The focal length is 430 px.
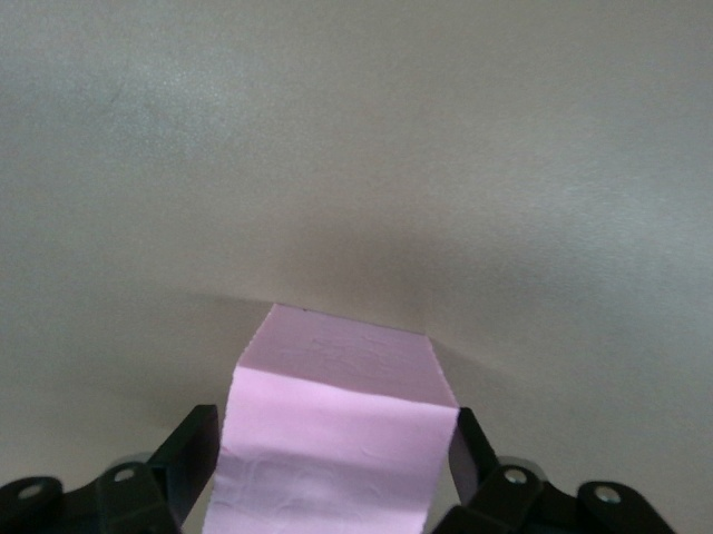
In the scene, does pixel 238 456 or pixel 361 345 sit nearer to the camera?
pixel 238 456

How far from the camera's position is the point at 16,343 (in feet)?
0.564

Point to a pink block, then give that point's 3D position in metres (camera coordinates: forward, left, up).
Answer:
(334, 446), at (0.117, 0.007, -0.048)

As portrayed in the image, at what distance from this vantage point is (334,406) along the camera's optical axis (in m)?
0.115

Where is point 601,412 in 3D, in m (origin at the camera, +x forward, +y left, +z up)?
(0.183, -0.103, -0.060)

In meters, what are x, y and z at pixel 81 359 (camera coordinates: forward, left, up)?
(0.174, 0.113, -0.036)

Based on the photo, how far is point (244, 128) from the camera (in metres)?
0.156

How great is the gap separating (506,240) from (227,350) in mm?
119

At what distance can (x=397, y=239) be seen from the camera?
6.53 inches

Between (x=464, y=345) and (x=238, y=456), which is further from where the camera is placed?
(x=464, y=345)

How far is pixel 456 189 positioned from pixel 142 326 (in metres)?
0.134

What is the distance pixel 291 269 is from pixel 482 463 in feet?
0.311

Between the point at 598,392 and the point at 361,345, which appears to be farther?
the point at 598,392

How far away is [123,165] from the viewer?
6.22 inches

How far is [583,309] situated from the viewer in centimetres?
17.3

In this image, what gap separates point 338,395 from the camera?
0.114m

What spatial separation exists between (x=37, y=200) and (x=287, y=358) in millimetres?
119

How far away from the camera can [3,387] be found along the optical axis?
0.577 feet
